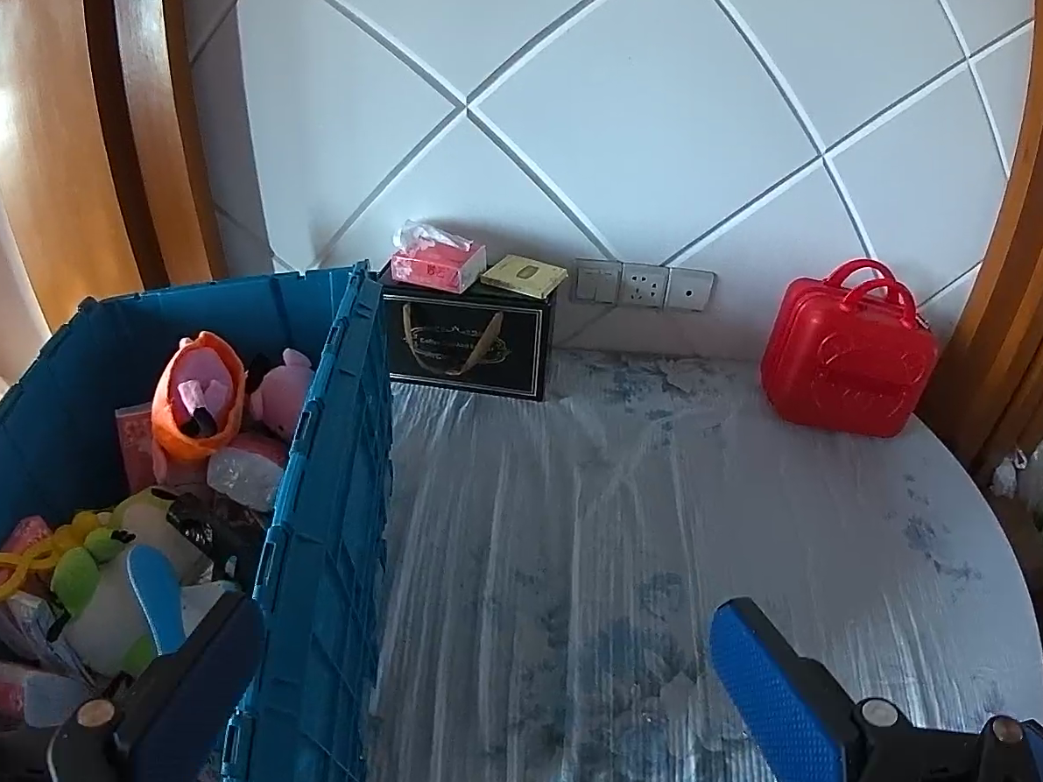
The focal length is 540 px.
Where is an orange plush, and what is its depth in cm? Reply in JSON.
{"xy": [196, 398], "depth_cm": 44.8}
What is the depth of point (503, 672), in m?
0.546
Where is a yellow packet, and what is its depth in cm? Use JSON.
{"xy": [525, 276], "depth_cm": 80.8}
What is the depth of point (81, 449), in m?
0.538
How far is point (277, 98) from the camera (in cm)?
68.6
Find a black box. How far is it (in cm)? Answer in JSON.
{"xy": [468, 341], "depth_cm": 83.4}
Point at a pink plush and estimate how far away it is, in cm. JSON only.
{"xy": [279, 394], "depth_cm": 55.1}
